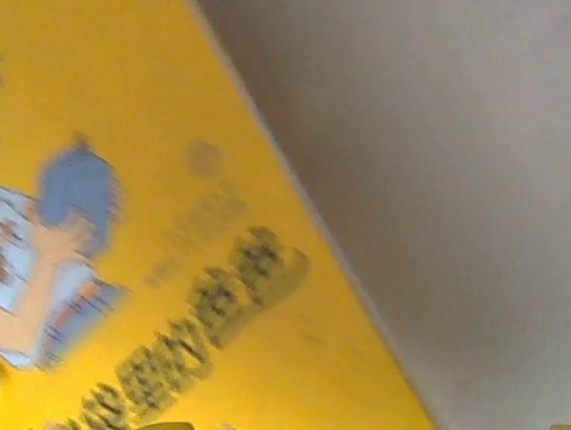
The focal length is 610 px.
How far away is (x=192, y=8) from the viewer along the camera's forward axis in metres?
0.160

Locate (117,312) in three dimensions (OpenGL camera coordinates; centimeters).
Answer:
(-4.5, -2.7, -17.2)

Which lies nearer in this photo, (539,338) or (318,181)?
(539,338)

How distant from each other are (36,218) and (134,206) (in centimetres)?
2.9

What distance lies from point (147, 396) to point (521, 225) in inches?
4.49

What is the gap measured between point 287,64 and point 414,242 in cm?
7.7

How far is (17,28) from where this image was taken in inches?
6.78

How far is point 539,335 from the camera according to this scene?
0.168 m

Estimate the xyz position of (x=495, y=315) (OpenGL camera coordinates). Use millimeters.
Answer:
(63, -30, -177)

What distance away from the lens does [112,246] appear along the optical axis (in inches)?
6.71

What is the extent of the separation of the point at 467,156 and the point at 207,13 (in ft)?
0.395

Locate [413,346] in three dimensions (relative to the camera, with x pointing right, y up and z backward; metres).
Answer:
(0.044, -0.045, -0.203)

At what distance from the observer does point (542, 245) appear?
0.162m

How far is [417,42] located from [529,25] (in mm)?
35

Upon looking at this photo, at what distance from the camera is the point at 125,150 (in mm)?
168

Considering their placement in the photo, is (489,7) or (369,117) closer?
(489,7)

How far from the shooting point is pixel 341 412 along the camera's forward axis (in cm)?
14.9

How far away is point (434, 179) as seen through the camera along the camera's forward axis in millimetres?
183

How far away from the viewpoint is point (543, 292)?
16.4 centimetres

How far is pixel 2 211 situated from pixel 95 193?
0.095 feet
